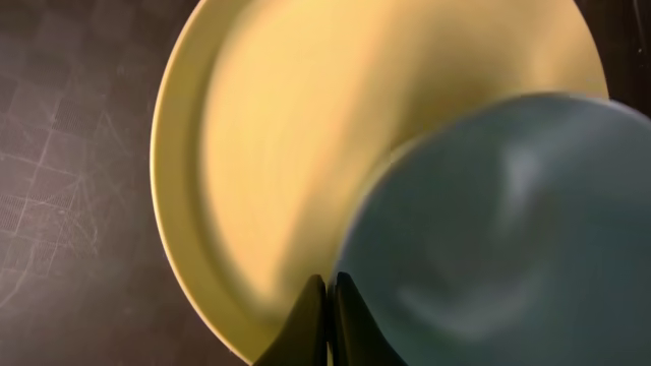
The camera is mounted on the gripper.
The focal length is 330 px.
<question>Depth-wise, the spot at pixel [143, 142] or the spot at pixel [513, 94]: which comes first?</question>
<answer>The spot at pixel [143, 142].</answer>
<question>Depth-wise, the spot at pixel [419, 341] or the spot at pixel [43, 53]: which comes first?</question>
<answer>The spot at pixel [43, 53].</answer>
<question>Depth-wise, the spot at pixel [343, 232] or the spot at pixel [117, 184]: which comes first?</question>
<answer>The spot at pixel [117, 184].</answer>
<question>Give me the range from the camera to the spot at pixel [156, 59]. A rough figure will do. Say it as you would aloud.</question>
<answer>Twelve centimetres.</answer>
